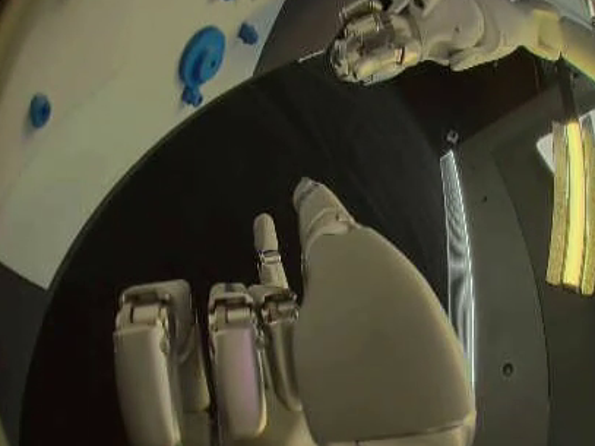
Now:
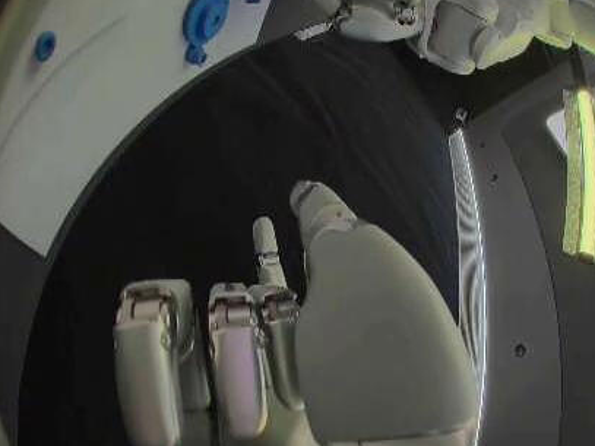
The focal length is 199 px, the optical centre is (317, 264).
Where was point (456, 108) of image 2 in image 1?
[448, 131]
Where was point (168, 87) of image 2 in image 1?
[166, 126]
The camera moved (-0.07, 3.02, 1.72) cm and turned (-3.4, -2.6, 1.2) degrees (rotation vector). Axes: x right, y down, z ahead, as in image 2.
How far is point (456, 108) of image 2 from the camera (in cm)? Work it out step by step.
Same point in image 1: (448, 131)
Lens distortion: too large to triangulate
Estimated depth ≈ 199.1 cm
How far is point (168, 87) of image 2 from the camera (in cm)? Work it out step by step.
Same point in image 1: (166, 126)
Lens distortion: too large to triangulate
Estimated depth ≈ 16.4 cm
